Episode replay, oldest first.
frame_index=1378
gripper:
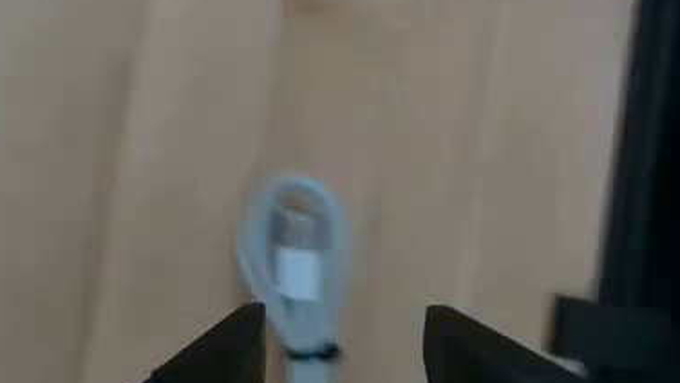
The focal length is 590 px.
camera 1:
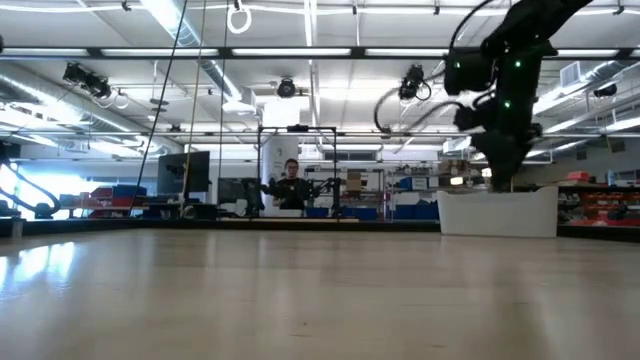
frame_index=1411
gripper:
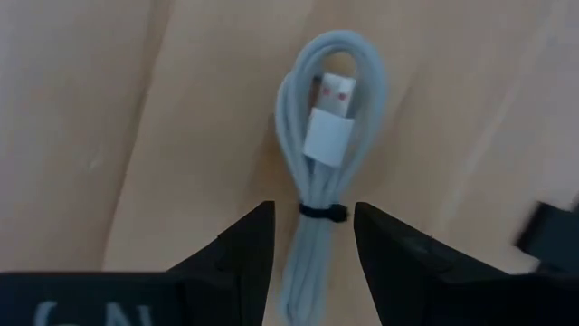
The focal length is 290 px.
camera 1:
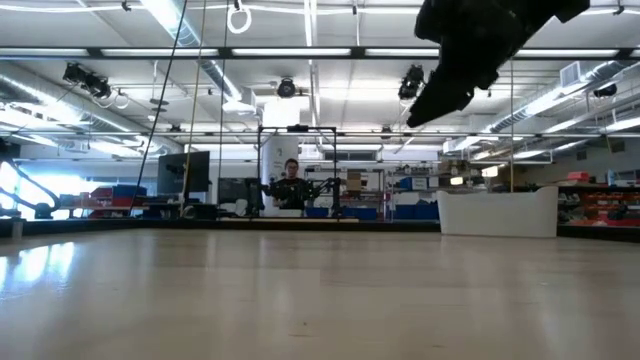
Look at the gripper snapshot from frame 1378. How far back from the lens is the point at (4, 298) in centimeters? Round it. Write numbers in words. Nineteen centimetres.
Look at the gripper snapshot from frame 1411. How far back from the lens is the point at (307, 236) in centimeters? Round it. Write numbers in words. Twelve centimetres.
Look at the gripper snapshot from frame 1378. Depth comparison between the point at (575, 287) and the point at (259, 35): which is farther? The point at (575, 287).
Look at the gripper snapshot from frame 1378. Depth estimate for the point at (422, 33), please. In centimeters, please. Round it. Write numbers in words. Twenty-five centimetres.
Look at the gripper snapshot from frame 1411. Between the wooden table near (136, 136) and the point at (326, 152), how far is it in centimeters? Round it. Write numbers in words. Eight centimetres.
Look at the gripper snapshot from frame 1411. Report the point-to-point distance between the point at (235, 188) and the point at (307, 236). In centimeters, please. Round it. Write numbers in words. Four centimetres.
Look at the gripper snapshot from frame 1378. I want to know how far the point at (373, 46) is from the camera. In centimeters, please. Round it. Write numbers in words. Twenty-four centimetres.
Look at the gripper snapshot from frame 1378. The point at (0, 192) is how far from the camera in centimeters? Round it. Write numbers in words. Nineteen centimetres.
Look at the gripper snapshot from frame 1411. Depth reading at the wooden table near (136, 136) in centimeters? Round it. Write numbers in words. Twelve centimetres.
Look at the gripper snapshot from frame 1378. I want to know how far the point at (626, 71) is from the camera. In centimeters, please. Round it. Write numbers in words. Twenty-eight centimetres.
